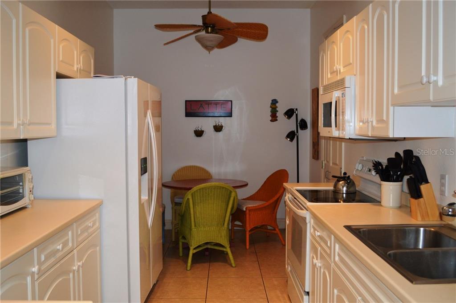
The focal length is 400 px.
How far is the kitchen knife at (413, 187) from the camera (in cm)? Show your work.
Edge pixels: (410, 175), (416, 199)
Physical size parallel to the image plane ≈ 13.5 cm
Size in the image = √((416 − 410)² + (199 − 175)²) = 25 px
Depth = focal length × physical size / size in the image = 400 × 13.5 / 25 = 216.0 cm
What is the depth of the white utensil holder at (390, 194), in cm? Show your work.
Edge pixels: (391, 182), (391, 208)
Physical size parallel to the image plane ≈ 16.3 cm
Size in the image = 208 − 182 = 26 px
Depth = focal length × physical size / size in the image = 400 × 16.3 / 26 = 250.8 cm
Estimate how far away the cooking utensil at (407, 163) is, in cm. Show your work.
Edge pixels: (408, 149), (408, 175)
Physical size parallel to the image plane ≈ 15.7 cm
Size in the image = 175 − 149 = 26 px
Depth = focal length × physical size / size in the image = 400 × 15.7 / 26 = 241.5 cm
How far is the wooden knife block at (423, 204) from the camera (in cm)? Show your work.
Edge pixels: (425, 183), (425, 221)
Physical size parallel to the image plane ≈ 20.1 cm
Size in the image = 221 − 183 = 38 px
Depth = focal length × physical size / size in the image = 400 × 20.1 / 38 = 211.6 cm
